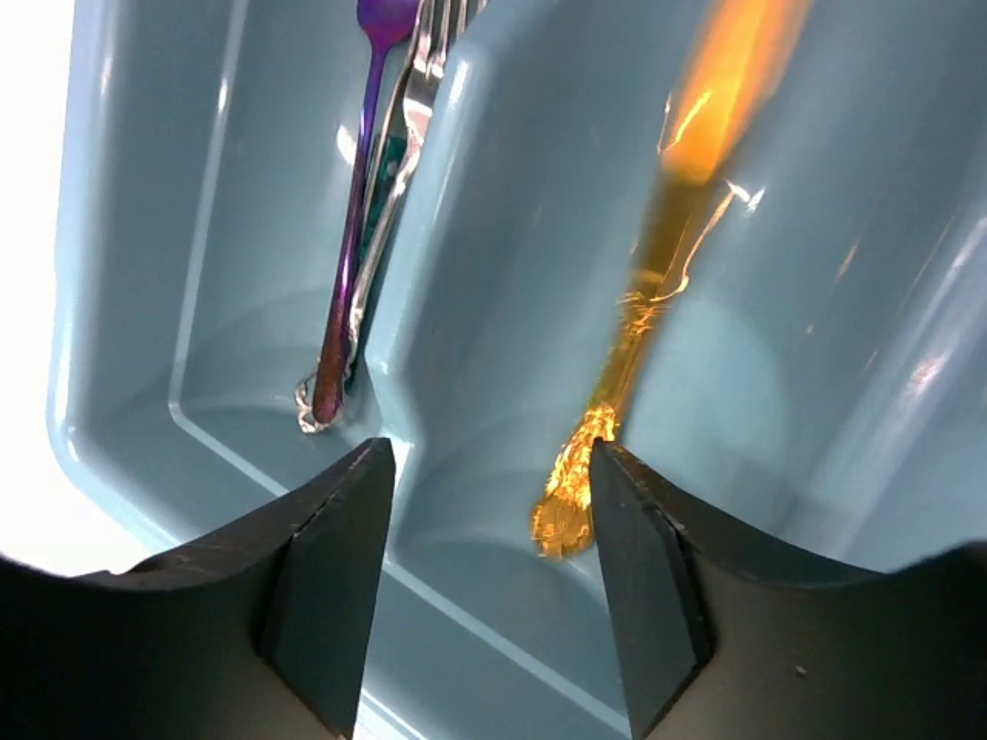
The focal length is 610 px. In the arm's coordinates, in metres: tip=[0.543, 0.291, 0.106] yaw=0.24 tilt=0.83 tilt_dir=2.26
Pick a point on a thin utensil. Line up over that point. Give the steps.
Thin utensil: pixel (389, 23)
Spot straight below the gripper: (588, 396)
Offset right in the image ≈ -0.072 m
Offset up in the image ≈ 0.137 m
Image right, in the arm's axes = (cos(yaw), sin(yaw)) = (cos(0.24), sin(0.24)) = (0.971, 0.238)
Image up, in the arm's axes = (-sin(yaw), cos(yaw)) = (-0.238, 0.971)
Move = offset right * image right + offset up * image up = -0.072 * (0.971, 0.238) + 0.137 * (-0.238, 0.971) = (-0.103, 0.116) m
New position = tip + move = (0.543, 0.291) + (-0.103, 0.116) = (0.440, 0.407) m
Distance to move = sqrt((-0.103)^2 + 0.116^2) = 0.155 m
Lined up before moving (within 0.02 m)? 0.155 >= 0.02, so no
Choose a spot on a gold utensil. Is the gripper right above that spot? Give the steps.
Gold utensil: pixel (742, 53)
Spot straight below the gripper: (588, 396)
Offset right in the image ≈ 0.048 m
Offset up in the image ≈ 0.110 m
Image right, in the arm's axes = (cos(yaw), sin(yaw)) = (cos(0.24), sin(0.24)) = (0.971, 0.238)
Image up, in the arm's axes = (-sin(yaw), cos(yaw)) = (-0.238, 0.971)
Move = offset right * image right + offset up * image up = 0.048 * (0.971, 0.238) + 0.110 * (-0.238, 0.971) = (0.020, 0.118) m
New position = tip + move = (0.543, 0.291) + (0.020, 0.118) = (0.563, 0.409) m
Distance to move = sqrt(0.020^2 + 0.118^2) = 0.120 m
Lined up (within 0.02 m)? 0.120 >= 0.02, so no
